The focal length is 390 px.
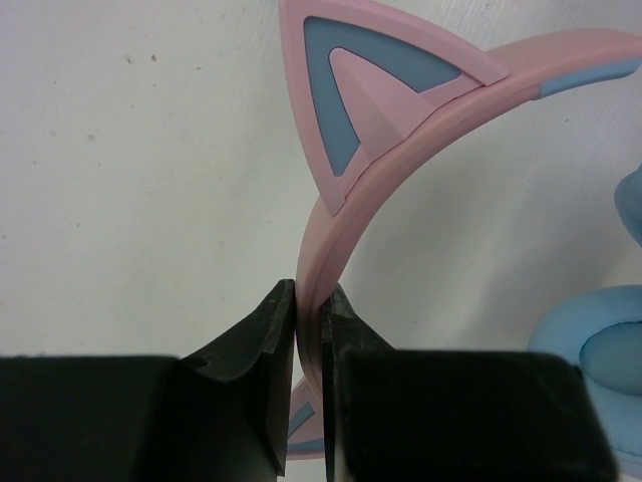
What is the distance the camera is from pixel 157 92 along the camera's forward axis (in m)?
0.37

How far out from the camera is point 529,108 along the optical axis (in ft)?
1.02

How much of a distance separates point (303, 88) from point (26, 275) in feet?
1.66

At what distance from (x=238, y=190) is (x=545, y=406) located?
0.36 m

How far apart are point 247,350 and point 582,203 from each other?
1.089 feet

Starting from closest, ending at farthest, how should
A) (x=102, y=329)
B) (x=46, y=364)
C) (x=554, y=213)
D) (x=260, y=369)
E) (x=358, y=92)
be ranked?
1. (x=46, y=364)
2. (x=260, y=369)
3. (x=358, y=92)
4. (x=554, y=213)
5. (x=102, y=329)

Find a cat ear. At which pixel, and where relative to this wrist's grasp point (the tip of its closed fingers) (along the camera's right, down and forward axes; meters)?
[381,90], offset (0.020, -0.053, -0.055)

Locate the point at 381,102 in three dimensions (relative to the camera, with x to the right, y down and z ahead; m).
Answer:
(0.014, -0.034, 0.095)

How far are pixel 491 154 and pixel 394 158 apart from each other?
262 mm

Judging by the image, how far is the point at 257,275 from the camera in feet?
1.29

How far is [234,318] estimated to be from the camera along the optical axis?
40.9 centimetres

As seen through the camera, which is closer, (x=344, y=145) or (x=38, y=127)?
(x=344, y=145)

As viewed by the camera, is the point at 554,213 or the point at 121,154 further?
the point at 121,154

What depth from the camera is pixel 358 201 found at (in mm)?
105

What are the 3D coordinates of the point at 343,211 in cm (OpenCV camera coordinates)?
(0.6, -0.8, 10.7)

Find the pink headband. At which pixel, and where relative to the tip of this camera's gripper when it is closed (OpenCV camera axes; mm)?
(421, 141), offset (30, -41, -53)

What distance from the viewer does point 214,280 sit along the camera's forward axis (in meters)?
0.40

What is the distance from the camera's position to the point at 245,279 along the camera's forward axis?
1.299ft

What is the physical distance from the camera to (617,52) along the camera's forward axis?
0.289ft
